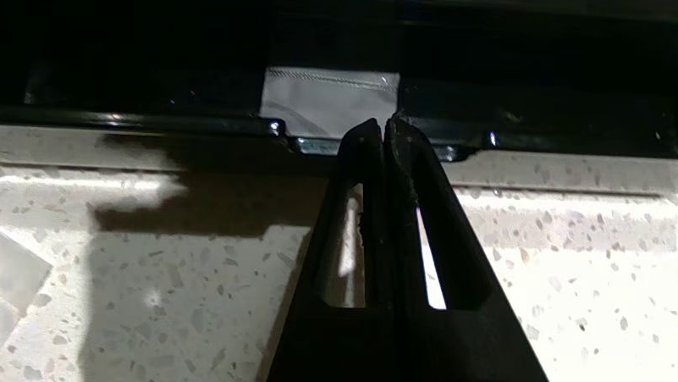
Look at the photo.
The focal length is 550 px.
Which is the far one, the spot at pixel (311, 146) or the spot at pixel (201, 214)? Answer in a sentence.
The farther one is the spot at pixel (201, 214).
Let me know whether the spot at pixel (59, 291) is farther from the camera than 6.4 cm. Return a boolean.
True
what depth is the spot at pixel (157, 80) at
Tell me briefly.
Somewhere near 16 cm.
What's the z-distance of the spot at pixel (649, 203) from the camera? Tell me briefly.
18 cm, roughly.
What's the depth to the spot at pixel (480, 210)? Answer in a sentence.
The depth is 17 cm.
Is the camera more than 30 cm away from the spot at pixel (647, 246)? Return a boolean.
False
